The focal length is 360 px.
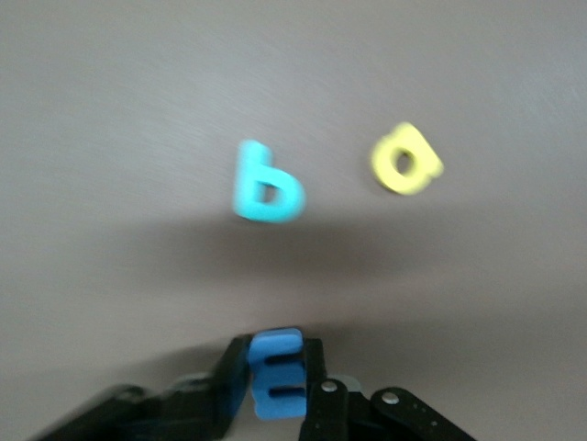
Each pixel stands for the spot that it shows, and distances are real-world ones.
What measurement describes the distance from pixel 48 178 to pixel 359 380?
0.163m

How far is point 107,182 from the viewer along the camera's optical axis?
0.488 ft

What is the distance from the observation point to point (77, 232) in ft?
0.491

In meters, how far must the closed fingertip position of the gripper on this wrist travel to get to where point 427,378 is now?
0.074

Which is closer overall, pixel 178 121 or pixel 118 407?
pixel 118 407

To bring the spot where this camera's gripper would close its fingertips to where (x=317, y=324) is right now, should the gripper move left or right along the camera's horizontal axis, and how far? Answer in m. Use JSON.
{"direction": "right", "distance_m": 0.020}

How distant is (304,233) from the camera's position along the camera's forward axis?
158 millimetres

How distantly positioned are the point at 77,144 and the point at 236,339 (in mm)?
106

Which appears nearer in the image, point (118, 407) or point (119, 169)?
point (118, 407)

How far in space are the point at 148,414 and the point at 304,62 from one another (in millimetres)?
142

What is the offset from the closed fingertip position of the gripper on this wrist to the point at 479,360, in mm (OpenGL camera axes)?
(99, -3, -6)

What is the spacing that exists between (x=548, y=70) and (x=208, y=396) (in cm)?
19.5

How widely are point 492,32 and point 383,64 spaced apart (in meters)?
0.052

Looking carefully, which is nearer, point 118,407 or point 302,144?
point 118,407

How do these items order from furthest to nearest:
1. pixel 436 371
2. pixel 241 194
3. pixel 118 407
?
pixel 436 371, pixel 241 194, pixel 118 407

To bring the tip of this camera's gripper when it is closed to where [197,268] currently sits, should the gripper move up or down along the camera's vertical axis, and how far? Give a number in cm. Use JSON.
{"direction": "up", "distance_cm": 4.3}

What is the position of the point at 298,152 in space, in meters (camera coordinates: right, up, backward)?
(0.001, 0.031, -0.154)

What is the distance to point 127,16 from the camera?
14.3 cm

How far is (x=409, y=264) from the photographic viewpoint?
16.3cm

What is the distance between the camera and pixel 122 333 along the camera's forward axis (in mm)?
155

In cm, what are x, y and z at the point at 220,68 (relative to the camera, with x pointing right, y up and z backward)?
(-3.2, 6.5, -14.8)

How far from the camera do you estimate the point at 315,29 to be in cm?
14.9

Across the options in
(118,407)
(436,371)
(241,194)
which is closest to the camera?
(118,407)

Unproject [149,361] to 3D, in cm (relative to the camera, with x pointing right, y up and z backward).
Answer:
(-6.5, -6.1, -15.7)

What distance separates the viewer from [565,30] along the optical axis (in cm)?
15.8

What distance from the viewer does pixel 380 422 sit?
0.342ft

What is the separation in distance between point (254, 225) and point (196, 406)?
0.243 feet
